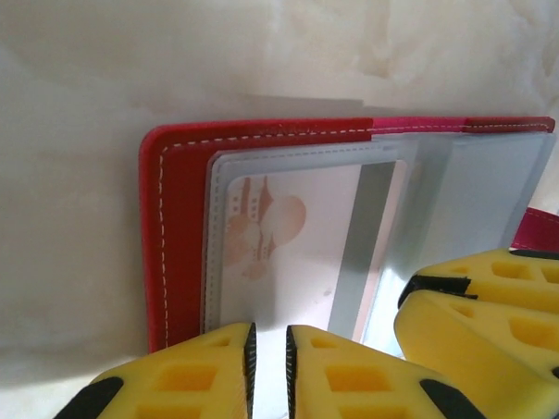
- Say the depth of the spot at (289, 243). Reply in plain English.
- The camera sees the spot at (289, 243) at a depth of 8.9 cm.
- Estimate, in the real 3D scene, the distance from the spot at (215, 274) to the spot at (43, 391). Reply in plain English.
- The distance separating the spot at (215, 274) and the spot at (43, 391) is roughly 4.7 cm.
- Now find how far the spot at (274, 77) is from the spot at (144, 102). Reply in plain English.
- distance from the spot at (144, 102) to the spot at (274, 77) is roughly 2.8 cm
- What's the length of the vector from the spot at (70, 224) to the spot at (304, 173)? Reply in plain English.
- Taking depth into account, the spot at (70, 224) and the spot at (304, 173) are 4.9 cm apart.
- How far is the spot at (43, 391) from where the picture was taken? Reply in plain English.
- The spot at (43, 391) has a depth from the camera of 8.0 cm.
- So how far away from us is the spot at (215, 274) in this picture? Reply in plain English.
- The spot at (215, 274) sits 8.0 cm from the camera.
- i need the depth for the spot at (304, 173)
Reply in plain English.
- In this image, the depth of the spot at (304, 173) is roughly 8.2 cm.
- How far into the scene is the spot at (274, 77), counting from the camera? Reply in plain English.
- The z-distance from the camera to the spot at (274, 77) is 7.8 cm.
